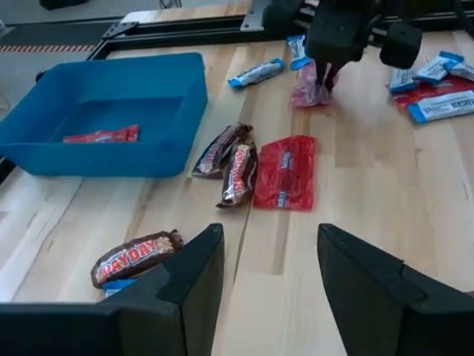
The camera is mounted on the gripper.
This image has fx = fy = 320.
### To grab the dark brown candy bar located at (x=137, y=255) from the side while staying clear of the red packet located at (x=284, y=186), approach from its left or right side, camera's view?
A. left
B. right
A

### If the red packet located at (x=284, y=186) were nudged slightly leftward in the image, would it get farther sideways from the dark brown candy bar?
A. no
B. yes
A

